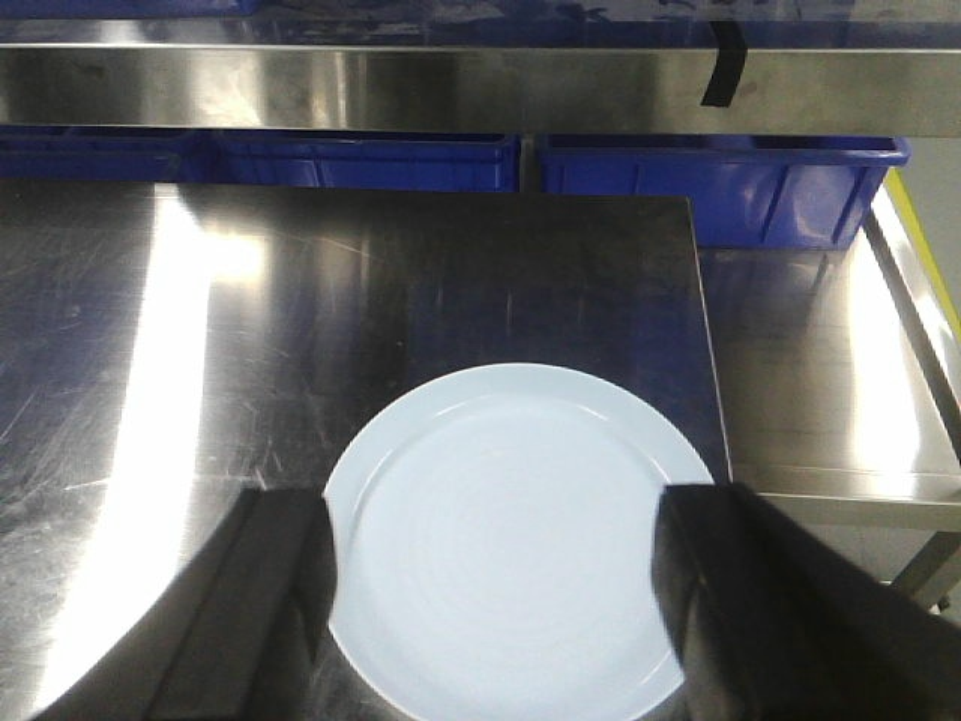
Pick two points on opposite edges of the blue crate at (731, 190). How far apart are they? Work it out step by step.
Real span ≈ 45.3 cm
Edge pixels: (543, 188), (874, 193)
Apparent span = √((874 − 543)² + (193 − 188)²) = 331 px
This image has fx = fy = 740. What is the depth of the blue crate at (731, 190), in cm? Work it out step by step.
Depth = focal length × real span ÷ apparent span = 740 × 45.3 ÷ 331 = 101.3 cm
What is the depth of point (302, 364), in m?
0.42
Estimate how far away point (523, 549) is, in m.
0.34
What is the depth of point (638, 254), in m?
0.48
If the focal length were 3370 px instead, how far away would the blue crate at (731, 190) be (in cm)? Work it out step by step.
Depth = focal length × real span ÷ apparent span = 3370 × 45.3 ÷ 331 = 461.2 cm
